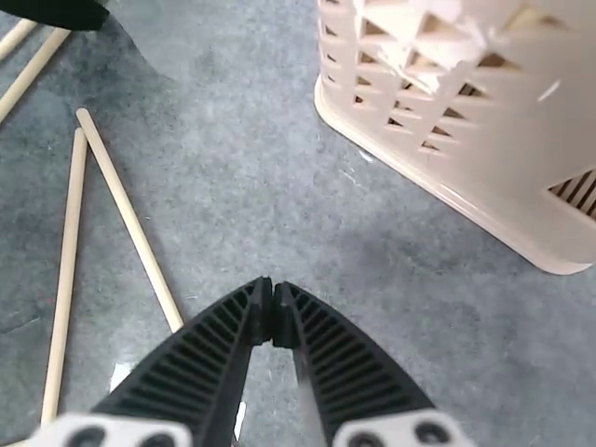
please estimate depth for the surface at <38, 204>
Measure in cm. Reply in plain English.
The camera sees the surface at <38, 204> at a depth of 19.7 centimetres.
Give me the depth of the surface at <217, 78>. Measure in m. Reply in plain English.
The camera sees the surface at <217, 78> at a depth of 0.202 metres.
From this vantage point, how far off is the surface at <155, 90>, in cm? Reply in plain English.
The camera is separated from the surface at <155, 90> by 20.3 centimetres.
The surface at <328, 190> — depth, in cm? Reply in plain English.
Looking through the camera, the surface at <328, 190> is about 19.2 centimetres away.
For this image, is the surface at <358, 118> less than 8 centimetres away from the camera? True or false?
false
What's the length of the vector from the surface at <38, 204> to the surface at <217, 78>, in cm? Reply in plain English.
The estimated distance from the surface at <217, 78> to the surface at <38, 204> is 10.3 centimetres.
